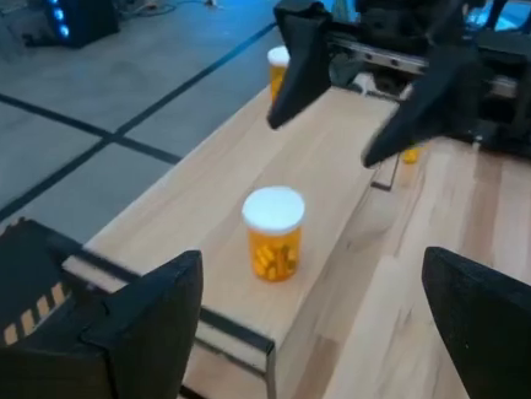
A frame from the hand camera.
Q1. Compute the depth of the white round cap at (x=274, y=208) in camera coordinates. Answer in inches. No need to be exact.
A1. 11 inches

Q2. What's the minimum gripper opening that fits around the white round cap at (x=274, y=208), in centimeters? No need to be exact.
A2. 5 centimeters

